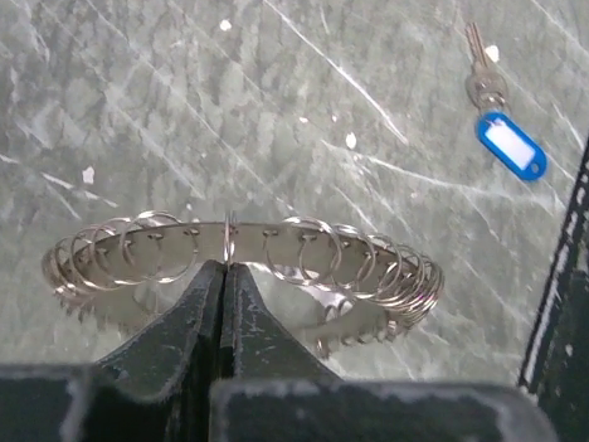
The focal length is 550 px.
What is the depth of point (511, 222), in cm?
30.7
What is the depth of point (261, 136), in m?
0.29
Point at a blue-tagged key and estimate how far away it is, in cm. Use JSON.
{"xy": [501, 135], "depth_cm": 31.1}
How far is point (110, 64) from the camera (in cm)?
29.0
